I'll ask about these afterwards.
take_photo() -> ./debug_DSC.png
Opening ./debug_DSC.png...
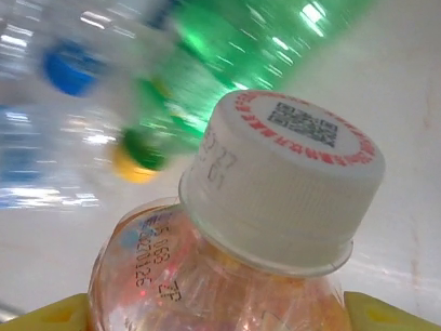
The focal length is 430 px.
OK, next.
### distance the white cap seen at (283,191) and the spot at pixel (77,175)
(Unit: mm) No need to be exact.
249 mm

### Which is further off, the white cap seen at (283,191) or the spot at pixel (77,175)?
The spot at pixel (77,175)

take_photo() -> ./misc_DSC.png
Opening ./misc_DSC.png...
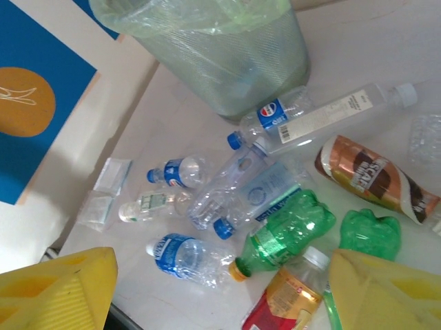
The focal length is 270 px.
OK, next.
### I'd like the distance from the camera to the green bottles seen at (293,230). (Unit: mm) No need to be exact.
333 mm

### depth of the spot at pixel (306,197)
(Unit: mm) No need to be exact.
345 mm

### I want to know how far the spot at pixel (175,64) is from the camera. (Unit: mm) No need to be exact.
405 mm

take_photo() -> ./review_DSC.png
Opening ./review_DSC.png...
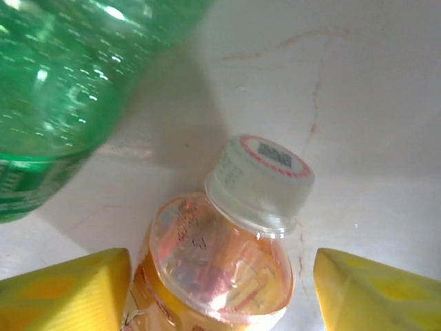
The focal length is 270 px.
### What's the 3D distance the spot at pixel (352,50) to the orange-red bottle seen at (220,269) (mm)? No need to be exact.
85 mm

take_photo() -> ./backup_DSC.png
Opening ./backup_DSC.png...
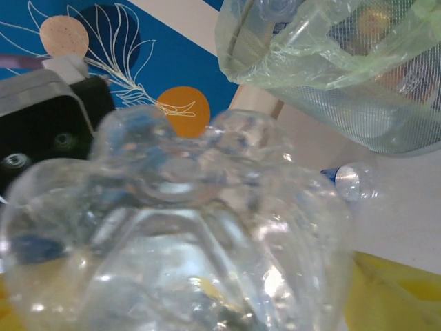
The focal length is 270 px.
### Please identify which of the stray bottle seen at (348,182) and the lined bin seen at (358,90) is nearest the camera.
The lined bin

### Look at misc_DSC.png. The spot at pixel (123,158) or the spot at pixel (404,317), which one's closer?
The spot at pixel (404,317)

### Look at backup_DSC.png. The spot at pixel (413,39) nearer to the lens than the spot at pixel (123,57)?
Yes

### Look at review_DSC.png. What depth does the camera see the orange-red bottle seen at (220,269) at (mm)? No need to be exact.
85 mm

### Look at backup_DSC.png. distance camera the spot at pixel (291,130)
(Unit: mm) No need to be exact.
696 mm

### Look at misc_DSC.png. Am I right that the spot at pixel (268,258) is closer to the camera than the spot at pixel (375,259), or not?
No

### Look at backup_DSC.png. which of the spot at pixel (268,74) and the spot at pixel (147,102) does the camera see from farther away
The spot at pixel (147,102)

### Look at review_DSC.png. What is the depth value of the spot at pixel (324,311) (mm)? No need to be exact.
88 mm

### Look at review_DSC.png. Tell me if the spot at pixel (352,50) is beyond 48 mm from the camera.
Yes

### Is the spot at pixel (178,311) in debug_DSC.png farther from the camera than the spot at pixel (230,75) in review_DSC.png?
No

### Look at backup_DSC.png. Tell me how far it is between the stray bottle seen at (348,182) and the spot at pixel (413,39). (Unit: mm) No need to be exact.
215 mm

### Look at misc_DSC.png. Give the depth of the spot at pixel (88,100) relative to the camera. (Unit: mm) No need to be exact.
753 mm

